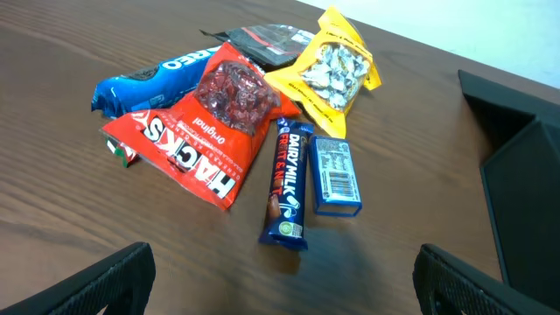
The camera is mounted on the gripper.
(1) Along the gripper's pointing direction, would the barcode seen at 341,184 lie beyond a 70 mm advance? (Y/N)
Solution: Y
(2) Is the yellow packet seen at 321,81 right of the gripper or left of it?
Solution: Right
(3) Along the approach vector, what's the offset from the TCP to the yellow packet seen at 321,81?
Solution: 244 mm
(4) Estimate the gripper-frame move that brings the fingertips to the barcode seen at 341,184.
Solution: Right by 53 mm, then down by 59 mm, then forward by 145 mm
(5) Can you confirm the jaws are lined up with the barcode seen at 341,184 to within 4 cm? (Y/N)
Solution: N
